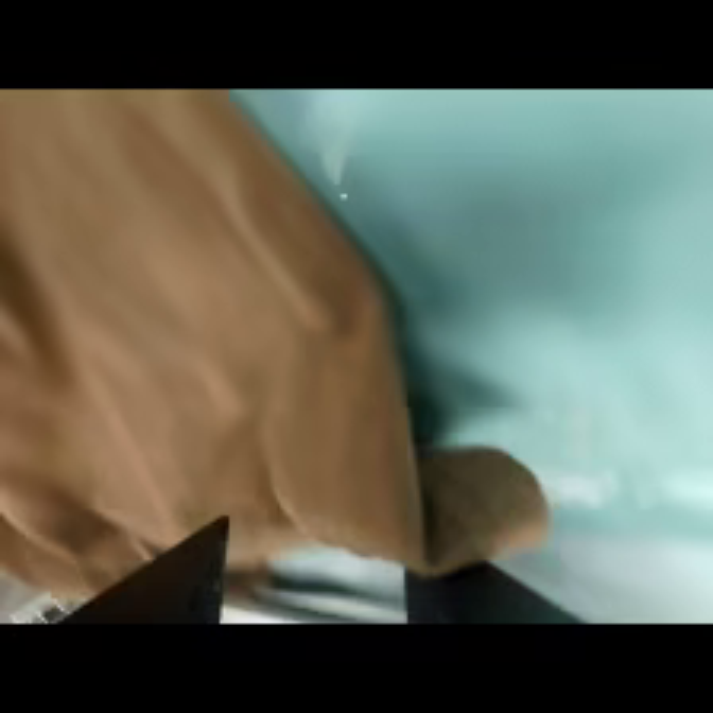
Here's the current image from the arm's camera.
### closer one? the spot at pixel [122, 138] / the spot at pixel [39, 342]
The spot at pixel [122, 138]

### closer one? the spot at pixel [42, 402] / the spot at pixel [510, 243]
The spot at pixel [510, 243]

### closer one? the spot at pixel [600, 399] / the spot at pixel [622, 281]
The spot at pixel [622, 281]

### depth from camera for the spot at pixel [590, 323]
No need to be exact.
Approx. 14 cm

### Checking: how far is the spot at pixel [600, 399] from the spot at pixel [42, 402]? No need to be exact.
Approx. 15 cm

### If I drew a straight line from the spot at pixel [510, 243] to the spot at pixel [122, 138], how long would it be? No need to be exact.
Approx. 7 cm

